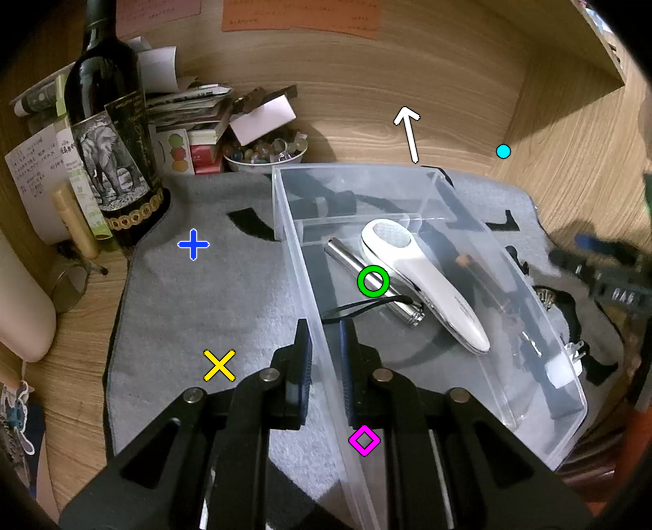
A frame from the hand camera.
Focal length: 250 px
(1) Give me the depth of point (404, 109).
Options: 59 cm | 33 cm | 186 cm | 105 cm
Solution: 33 cm
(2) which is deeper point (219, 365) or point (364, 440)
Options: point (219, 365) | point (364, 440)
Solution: point (219, 365)
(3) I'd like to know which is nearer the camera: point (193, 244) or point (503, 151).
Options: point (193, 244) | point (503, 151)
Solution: point (193, 244)
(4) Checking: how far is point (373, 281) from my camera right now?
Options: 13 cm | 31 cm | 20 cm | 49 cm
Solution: 20 cm
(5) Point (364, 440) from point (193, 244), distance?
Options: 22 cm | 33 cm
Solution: 22 cm
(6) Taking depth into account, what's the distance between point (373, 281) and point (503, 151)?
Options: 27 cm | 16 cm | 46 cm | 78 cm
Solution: 46 cm
